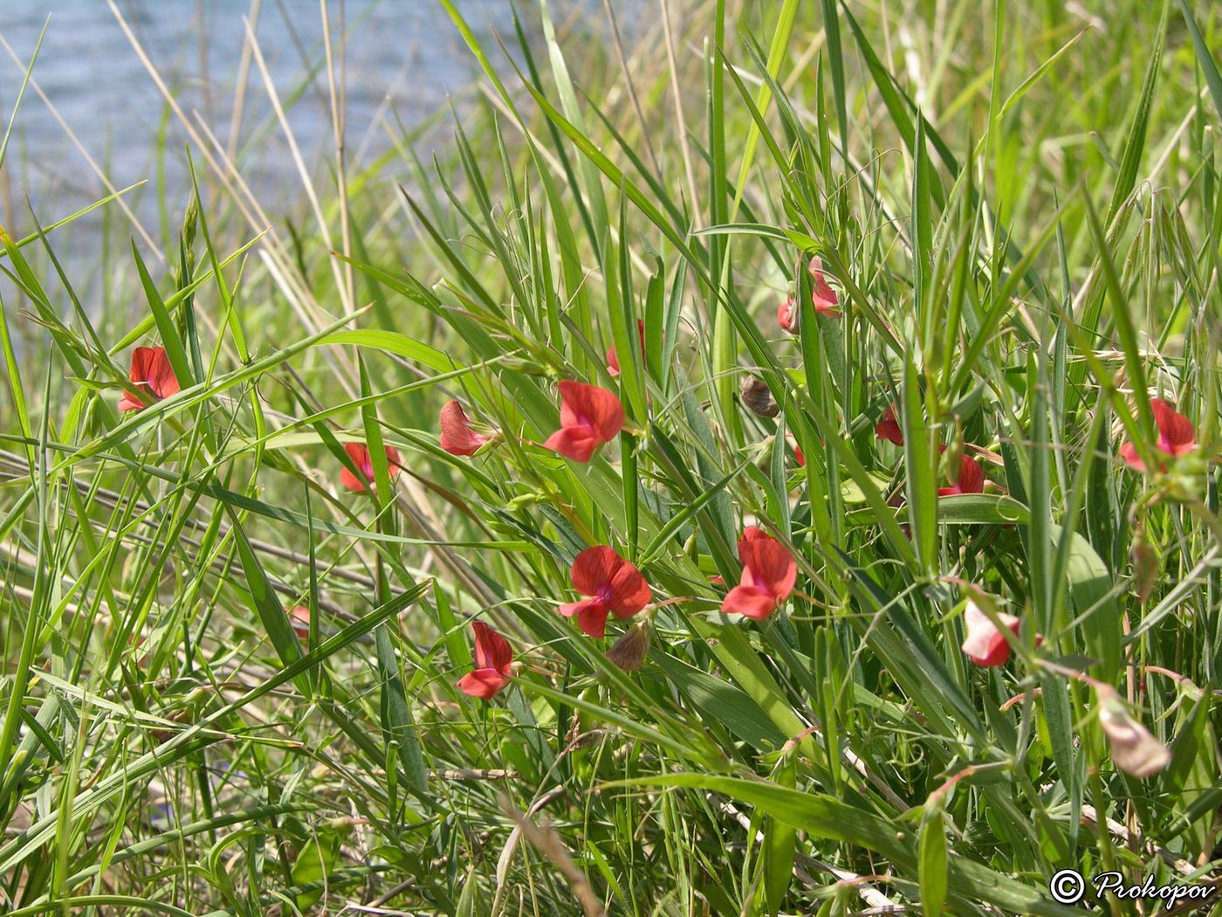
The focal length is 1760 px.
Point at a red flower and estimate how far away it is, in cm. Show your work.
Location: (605, 589)
Edge pixels: (582, 629), (622, 558)
Span in pixels = √((622 - 582)² + (629 - 558)²) = 81 px
Real span ≈ 1.3 cm
Depth = focal length · real span / span in pixels = 1760 · 1.3 / 81 = 28.2 cm
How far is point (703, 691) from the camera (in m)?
0.295
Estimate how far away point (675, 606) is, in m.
0.310
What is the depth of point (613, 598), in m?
0.282
